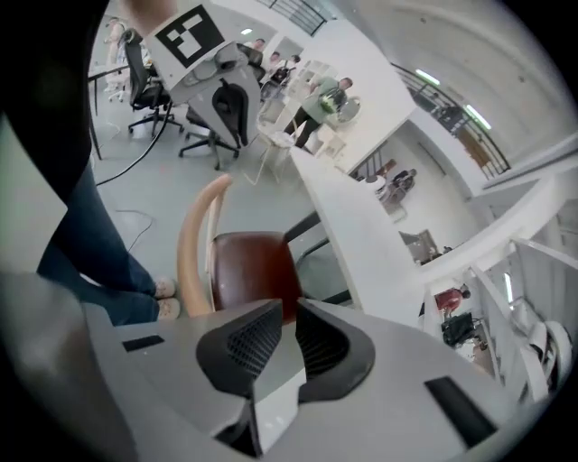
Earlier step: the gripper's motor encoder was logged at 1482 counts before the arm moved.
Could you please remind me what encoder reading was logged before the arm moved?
The logged encoder reading was 1482 counts.

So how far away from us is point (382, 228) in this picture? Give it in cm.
50.9 centimeters

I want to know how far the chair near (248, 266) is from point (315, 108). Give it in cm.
249.9 centimeters

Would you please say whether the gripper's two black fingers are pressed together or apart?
The two black fingers are apart, with a gap between them.

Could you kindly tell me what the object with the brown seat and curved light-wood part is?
It is a chair.

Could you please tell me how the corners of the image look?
The corners are dark, as in a round fisheye view.

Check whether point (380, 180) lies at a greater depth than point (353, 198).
yes

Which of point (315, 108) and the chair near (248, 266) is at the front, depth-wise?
the chair near (248, 266)

